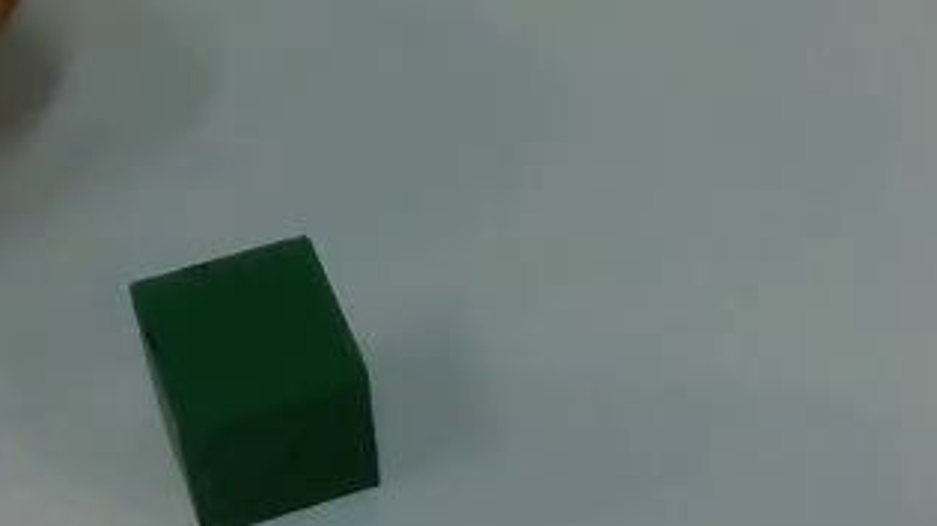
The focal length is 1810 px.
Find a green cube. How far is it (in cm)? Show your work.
Location: (251, 378)
Opposite edges: (226, 258), (298, 509)
Size in the image = √((298 − 226)² + (509 − 258)²) = 261 px
True size ≈ 6.7 cm
Distance = focal length × true size ÷ size in the image = 1810 × 6.7 ÷ 261 = 46.5 cm
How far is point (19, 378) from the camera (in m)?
0.50
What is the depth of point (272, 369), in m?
0.44
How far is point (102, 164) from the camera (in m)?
0.56
